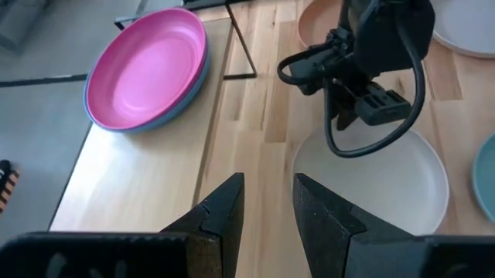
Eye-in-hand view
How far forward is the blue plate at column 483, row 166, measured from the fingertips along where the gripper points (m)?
0.201 m.
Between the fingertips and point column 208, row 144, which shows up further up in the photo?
Point column 208, row 144.
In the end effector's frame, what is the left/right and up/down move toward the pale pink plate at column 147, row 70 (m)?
Left: 0.158 m, up: 0.029 m.
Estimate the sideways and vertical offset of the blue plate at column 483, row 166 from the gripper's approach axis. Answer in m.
Right: 0.299 m, down: 0.088 m.
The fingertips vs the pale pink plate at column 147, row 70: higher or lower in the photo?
Lower.
